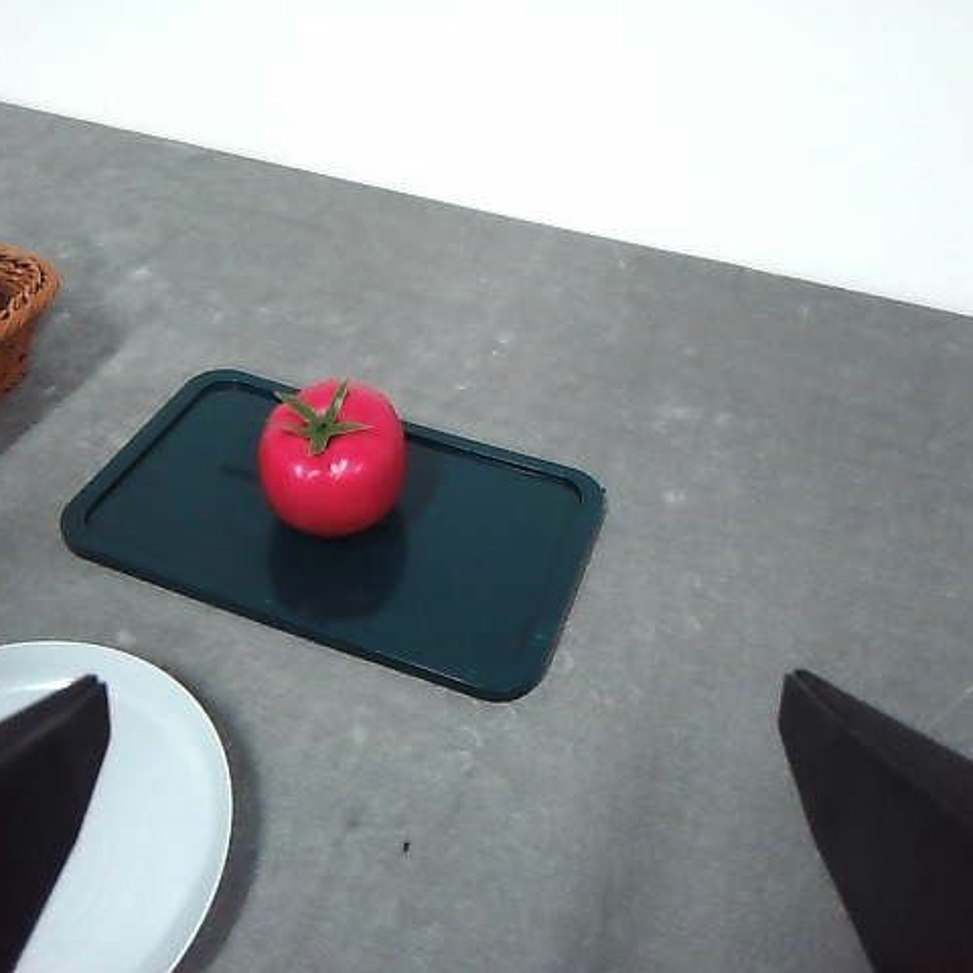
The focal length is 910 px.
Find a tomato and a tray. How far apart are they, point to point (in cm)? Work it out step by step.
Tomato: at (331, 457), depth ≈ 45.5 cm
Tray: at (469, 578), depth ≈ 47.8 cm
Gap in the image plane ≈ 9.4 cm
Depth gap = 47.8 − 45.5 = 2.3 cm
Straight-line distance = √(gap in the image plane² + depth gap²) = √(9.4² + 2.3²) = 9.7 cm
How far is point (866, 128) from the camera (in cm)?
63.8
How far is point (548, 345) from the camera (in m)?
0.64
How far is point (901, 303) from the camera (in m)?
0.70
